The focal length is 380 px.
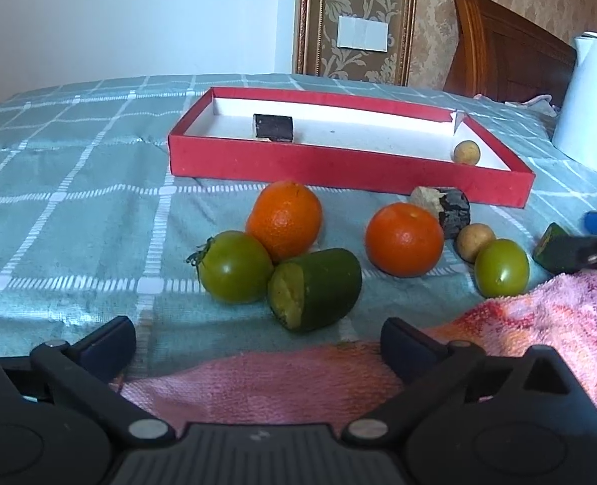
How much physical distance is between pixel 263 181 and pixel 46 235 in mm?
158

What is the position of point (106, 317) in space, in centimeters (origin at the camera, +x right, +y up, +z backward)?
(-8.5, -3.5, -15.0)

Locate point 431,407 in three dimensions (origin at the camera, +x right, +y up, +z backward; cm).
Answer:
(2.9, -3.5, -7.1)

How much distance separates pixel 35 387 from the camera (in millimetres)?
76

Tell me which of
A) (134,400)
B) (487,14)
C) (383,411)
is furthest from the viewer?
(487,14)

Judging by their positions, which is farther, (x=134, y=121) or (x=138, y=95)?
(x=138, y=95)

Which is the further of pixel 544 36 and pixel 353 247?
pixel 544 36

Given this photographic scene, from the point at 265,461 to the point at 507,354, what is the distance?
0.407 feet

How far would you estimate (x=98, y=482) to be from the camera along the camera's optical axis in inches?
1.66

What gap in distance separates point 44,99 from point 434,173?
583mm

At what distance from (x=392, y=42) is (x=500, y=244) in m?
0.97

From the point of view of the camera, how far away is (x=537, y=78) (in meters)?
1.30

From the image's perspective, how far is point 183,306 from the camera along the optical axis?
0.540 feet

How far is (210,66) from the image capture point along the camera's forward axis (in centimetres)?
84.6

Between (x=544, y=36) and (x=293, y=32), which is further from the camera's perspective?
(x=544, y=36)

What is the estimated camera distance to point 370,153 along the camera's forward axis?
0.26 meters

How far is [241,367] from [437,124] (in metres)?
0.41

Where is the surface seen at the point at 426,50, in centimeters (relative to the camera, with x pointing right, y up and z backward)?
(44.4, 63.1, -108.2)

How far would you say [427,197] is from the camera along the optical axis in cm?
22.2

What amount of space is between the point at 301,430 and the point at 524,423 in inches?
1.74

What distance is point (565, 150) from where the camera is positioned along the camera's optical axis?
0.51 metres

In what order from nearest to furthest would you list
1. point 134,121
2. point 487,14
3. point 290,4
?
point 134,121, point 290,4, point 487,14

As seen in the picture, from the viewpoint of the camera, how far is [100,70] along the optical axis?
726 mm
